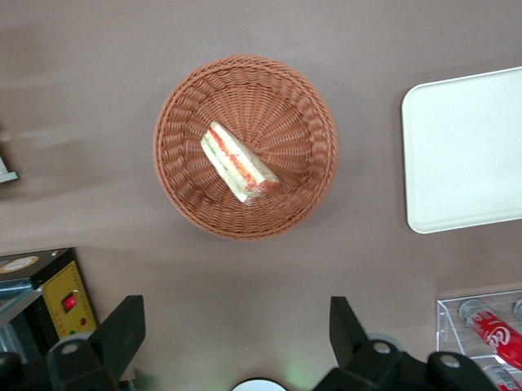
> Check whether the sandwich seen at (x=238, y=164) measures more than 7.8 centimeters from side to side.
No
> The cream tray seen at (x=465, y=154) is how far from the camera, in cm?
About 55.4 centimeters
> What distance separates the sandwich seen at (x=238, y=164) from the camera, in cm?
About 46.4 centimeters
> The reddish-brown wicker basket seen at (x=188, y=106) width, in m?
About 0.291 meters
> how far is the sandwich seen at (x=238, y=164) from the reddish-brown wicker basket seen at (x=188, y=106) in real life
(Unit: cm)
About 13.8 centimeters
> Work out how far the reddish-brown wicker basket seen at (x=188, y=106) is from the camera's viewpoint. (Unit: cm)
About 51.0 centimeters
